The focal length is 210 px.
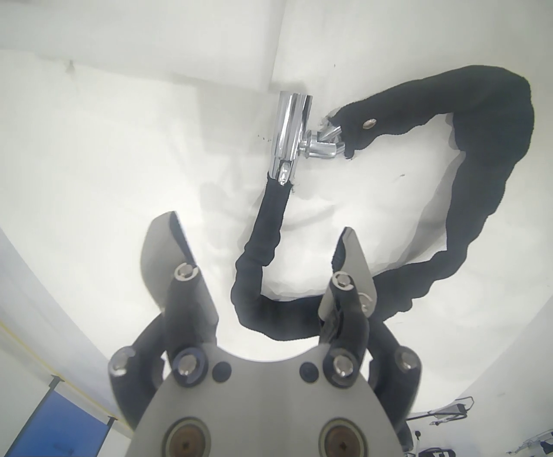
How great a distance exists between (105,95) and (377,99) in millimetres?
166

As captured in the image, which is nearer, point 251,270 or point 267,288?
point 251,270

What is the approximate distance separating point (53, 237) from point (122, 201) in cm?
10.6

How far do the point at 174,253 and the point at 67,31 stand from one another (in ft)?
0.52

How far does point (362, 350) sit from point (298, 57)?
5.58 inches

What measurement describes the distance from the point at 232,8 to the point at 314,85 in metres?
0.06

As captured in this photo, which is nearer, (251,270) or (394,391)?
(394,391)

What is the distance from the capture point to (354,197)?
0.15 m

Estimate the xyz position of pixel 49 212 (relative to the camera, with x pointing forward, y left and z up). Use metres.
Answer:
(0.181, 0.206, 0.015)

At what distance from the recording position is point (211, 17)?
0.10 meters

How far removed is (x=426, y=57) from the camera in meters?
0.10

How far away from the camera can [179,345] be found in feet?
0.22

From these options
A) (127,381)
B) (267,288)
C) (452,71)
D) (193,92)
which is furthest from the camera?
(267,288)

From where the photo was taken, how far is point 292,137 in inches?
4.54

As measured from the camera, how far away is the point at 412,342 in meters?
0.22

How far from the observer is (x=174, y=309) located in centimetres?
7.5

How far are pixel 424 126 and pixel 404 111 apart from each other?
0.03 meters

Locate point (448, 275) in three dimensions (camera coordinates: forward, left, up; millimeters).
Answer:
(138, -125, -33)

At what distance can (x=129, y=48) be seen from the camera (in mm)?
114

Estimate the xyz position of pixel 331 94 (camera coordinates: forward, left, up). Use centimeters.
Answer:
(11.7, -3.6, 7.7)

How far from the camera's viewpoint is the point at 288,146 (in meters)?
0.12

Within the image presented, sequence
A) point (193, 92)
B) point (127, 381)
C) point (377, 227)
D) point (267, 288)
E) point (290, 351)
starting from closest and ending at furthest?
point (127, 381)
point (193, 92)
point (377, 227)
point (267, 288)
point (290, 351)

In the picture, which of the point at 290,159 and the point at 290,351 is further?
the point at 290,351
